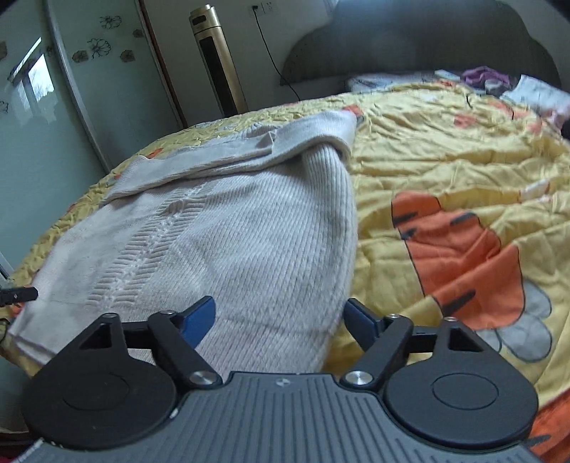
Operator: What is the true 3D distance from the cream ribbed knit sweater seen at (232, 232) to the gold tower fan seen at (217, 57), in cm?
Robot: About 112.5 centimetres.
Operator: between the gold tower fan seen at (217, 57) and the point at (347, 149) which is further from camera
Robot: The gold tower fan seen at (217, 57).
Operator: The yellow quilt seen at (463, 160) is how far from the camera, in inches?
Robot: About 10.7 inches.
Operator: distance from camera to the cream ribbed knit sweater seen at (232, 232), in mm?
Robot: About 270 millimetres.
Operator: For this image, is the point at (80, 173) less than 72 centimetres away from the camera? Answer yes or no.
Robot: No.
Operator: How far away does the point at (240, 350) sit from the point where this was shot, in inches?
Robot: About 6.3 inches.
